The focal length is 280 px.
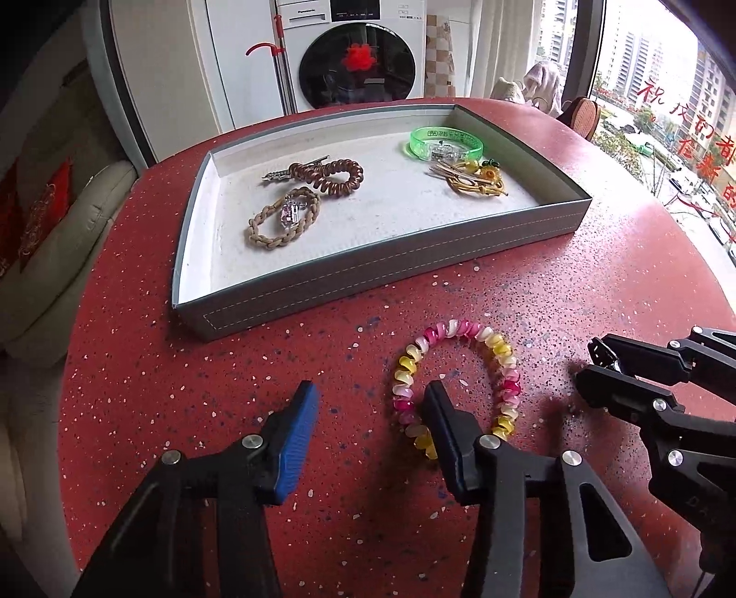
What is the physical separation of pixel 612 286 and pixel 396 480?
0.667 ft

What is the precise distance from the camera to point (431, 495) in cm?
10.3

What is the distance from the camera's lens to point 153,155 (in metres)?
0.65

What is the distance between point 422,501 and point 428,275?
12.3 centimetres

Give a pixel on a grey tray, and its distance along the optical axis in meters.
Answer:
[368, 280], 0.152 meters

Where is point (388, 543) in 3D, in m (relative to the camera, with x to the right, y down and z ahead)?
(0.008, 0.098, 0.092)

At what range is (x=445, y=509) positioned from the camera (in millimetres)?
99

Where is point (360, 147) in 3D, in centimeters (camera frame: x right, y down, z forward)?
(-1.1, -17.2, 25.6)

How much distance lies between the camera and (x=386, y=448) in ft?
0.38

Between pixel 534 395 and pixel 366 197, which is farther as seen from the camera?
pixel 366 197

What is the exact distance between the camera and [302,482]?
0.11 m

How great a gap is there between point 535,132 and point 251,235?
1.392 feet

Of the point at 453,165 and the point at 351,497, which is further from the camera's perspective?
the point at 453,165

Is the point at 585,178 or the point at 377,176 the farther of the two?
the point at 585,178

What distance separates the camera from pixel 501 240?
16.3cm

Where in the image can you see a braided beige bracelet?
[275, 226]

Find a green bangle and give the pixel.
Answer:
[446, 140]

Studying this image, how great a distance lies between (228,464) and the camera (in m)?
0.07

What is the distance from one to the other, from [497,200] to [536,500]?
211 mm

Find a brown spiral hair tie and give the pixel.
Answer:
(331,175)

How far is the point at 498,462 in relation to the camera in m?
0.07
